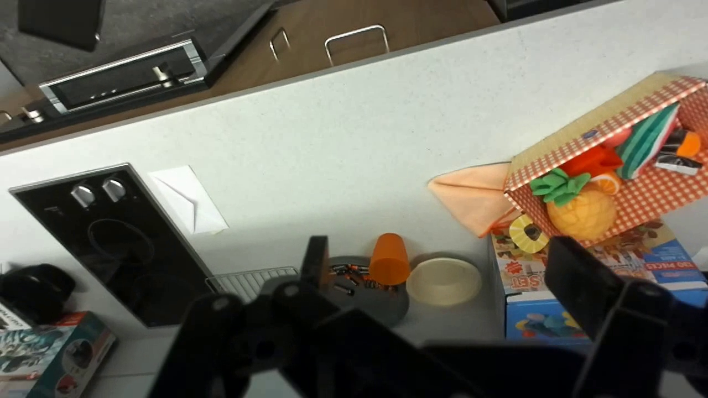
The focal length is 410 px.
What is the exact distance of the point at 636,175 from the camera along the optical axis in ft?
2.053

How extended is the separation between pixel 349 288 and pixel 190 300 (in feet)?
1.392

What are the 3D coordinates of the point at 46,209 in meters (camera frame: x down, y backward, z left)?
(0.021, -0.860, 0.653)

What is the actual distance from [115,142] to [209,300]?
761 mm

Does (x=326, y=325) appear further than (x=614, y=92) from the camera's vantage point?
No

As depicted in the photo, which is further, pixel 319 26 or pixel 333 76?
pixel 319 26

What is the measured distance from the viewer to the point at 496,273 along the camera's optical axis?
73.0 cm

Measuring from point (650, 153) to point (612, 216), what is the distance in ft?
0.337

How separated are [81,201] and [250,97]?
46.5 centimetres

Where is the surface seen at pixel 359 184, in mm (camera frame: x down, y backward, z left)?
(-28, -749, -7)

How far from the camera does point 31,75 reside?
1.744 m

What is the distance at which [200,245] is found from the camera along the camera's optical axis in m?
0.895

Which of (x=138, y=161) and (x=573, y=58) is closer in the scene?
(x=573, y=58)

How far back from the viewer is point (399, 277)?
0.771 m

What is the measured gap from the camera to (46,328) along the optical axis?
3.579 ft

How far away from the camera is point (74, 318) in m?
1.094

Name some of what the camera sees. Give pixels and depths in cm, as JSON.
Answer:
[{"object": "orange cup", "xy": [389, 258], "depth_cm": 75.0}, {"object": "toy watermelon slice", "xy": [645, 140], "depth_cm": 57.7}, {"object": "dark grey plate", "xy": [381, 310], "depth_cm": 94.9}, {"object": "cream bowl", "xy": [444, 280], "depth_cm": 87.5}, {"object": "toy pineapple", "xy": [584, 213], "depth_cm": 60.1}, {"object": "peach cloth", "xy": [475, 193], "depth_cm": 71.0}]

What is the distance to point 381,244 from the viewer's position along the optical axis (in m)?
0.800
